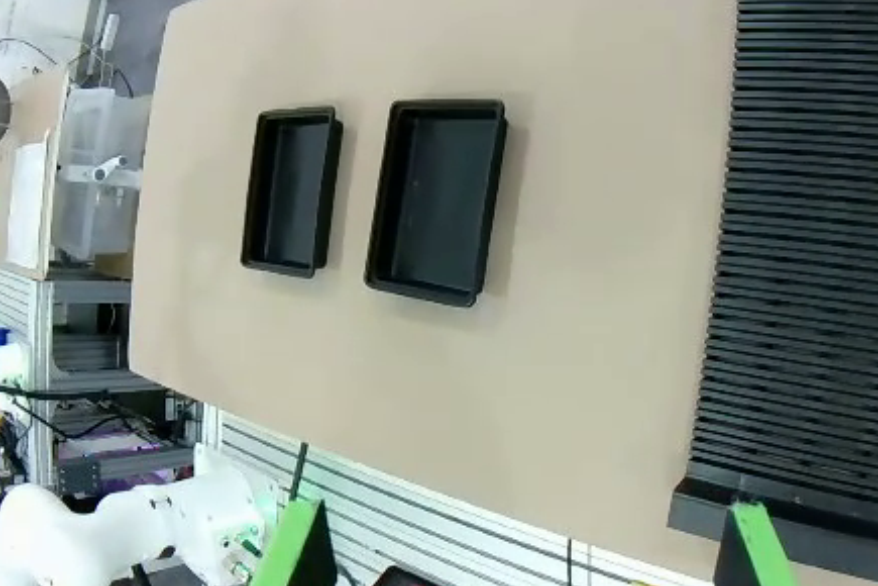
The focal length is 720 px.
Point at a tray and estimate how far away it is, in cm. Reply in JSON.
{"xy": [445, 144], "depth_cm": 69.7}
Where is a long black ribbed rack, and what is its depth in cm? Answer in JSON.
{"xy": [844, 174], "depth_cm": 47.0}
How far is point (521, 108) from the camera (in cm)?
64.8
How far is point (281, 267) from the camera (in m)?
0.795
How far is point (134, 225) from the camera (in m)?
2.070
